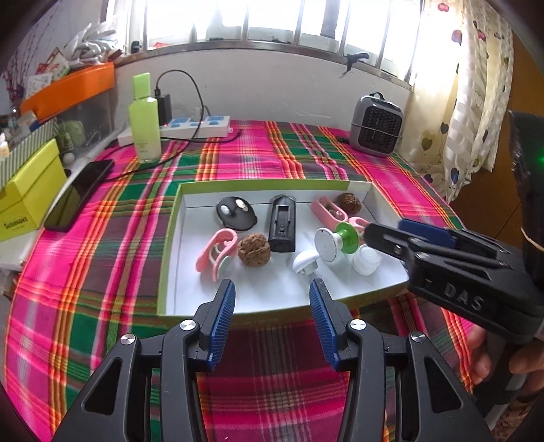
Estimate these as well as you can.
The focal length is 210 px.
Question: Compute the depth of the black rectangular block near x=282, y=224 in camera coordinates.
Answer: 199 millimetres

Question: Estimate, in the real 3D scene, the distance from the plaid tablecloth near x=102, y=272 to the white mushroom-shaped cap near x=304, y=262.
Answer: 200 millimetres

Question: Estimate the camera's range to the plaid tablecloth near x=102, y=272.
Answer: 158 millimetres

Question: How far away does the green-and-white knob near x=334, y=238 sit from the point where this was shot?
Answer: 179 millimetres

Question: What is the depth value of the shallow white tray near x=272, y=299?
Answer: 166 millimetres

